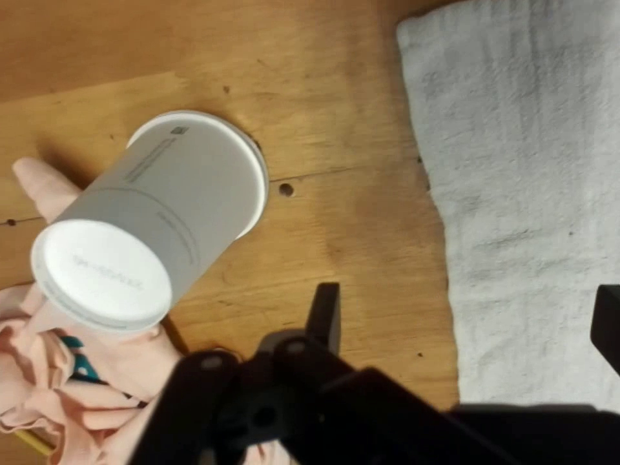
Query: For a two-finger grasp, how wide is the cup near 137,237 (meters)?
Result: 0.065 m
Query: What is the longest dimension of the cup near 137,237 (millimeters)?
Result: 133 mm
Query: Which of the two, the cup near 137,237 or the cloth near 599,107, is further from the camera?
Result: The cloth
